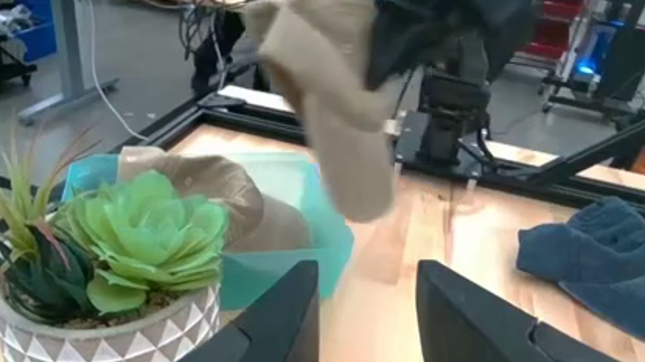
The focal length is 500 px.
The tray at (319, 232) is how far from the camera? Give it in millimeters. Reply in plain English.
Looking through the camera, the tray at (319, 232) is about 472 mm away.
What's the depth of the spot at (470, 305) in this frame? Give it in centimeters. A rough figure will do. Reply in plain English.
The spot at (470, 305) appears at a camera distance of 8 cm.
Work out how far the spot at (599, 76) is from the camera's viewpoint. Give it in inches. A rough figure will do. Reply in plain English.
The distance from the camera to the spot at (599, 76) is 140 in.
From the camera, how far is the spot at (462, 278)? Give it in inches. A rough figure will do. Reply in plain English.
Looking through the camera, the spot at (462, 278) is about 4 in away.
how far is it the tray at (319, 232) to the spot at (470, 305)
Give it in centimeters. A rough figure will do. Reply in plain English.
The spot at (470, 305) lies at a distance from the tray at (319, 232) of about 39 cm.
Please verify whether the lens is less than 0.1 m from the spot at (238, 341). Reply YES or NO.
YES
